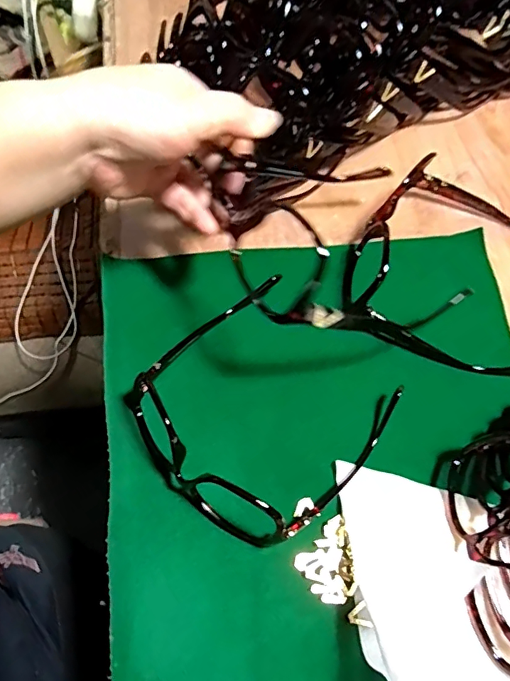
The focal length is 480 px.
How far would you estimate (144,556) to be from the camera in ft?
0.90

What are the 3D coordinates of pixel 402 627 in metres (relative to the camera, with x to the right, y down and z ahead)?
(0.087, 0.169, 0.259)

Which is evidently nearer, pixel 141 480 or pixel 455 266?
pixel 141 480

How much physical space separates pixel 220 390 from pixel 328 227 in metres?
0.17

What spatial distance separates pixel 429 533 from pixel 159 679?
0.604ft

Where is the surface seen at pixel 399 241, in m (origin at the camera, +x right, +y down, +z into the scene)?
(0.112, -0.070, 0.421)

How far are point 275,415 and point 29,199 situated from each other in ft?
0.65

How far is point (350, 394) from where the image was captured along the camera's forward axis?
0.35 meters

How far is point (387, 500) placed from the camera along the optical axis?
0.30m

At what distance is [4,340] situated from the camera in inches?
34.85

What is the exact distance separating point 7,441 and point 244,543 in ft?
3.14

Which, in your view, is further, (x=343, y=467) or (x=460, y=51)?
(x=460, y=51)

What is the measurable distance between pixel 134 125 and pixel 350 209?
0.22 meters

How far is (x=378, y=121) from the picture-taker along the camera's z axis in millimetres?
431

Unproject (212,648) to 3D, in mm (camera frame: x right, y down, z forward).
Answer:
(-25, 183, 250)

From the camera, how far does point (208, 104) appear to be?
282 mm

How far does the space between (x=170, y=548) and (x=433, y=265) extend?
0.975ft

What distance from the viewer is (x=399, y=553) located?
0.918 feet

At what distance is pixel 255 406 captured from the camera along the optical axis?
339mm

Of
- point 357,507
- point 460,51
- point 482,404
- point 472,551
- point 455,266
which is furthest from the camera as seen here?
point 460,51

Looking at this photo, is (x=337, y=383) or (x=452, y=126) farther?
(x=452, y=126)

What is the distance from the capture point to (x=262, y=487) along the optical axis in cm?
30.5

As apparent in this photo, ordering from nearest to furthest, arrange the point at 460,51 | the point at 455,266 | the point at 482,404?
the point at 482,404
the point at 455,266
the point at 460,51
